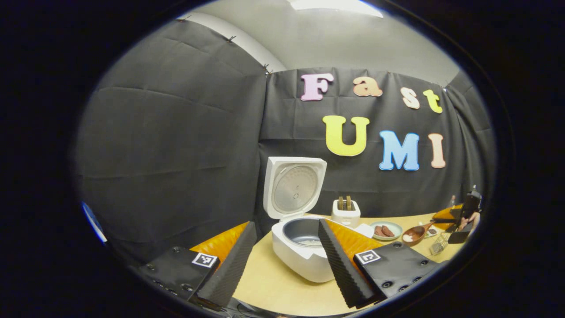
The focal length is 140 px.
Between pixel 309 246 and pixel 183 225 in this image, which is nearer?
pixel 309 246

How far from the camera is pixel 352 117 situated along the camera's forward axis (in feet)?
3.02

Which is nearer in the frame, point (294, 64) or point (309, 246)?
point (309, 246)

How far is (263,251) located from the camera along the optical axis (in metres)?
0.48

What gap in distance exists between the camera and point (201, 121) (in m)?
0.68

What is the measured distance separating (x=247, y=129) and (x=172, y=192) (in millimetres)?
748

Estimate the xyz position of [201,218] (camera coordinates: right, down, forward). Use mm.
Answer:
(-485, 389, 675)

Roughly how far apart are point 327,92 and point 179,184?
1271mm

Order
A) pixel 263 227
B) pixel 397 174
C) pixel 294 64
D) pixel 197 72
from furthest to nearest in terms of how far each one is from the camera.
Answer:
pixel 294 64 → pixel 263 227 → pixel 397 174 → pixel 197 72

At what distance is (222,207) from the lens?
838mm

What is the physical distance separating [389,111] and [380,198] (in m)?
0.76

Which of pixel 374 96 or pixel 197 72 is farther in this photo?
pixel 374 96

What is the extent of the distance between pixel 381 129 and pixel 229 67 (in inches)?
49.10

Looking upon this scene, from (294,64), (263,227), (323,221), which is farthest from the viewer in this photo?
(294,64)

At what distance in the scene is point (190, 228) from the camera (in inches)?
23.46

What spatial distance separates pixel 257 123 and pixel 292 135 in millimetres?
337

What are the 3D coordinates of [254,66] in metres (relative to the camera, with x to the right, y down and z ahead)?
(-0.265, -1.031, 1.057)

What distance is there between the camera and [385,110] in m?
0.80

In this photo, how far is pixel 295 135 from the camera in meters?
1.08

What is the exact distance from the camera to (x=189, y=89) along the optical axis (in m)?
0.55

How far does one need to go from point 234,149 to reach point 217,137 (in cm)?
17.6

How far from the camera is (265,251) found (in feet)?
1.58

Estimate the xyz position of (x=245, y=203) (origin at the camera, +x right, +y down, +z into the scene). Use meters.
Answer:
(-0.287, 0.377, 1.033)
